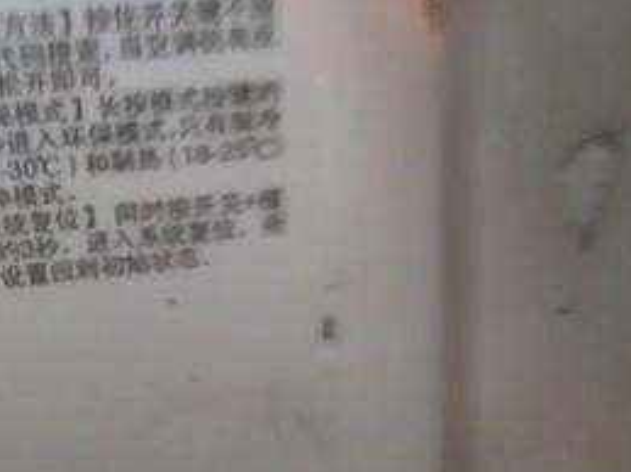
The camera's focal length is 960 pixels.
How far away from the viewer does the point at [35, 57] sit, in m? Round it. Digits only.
0.07

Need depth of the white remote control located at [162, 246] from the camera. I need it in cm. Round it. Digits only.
8

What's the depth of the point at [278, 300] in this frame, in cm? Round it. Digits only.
8

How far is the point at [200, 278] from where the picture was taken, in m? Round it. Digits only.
0.08

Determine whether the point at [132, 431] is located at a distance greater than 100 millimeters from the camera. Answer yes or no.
No

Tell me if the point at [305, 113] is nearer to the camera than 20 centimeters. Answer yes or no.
Yes

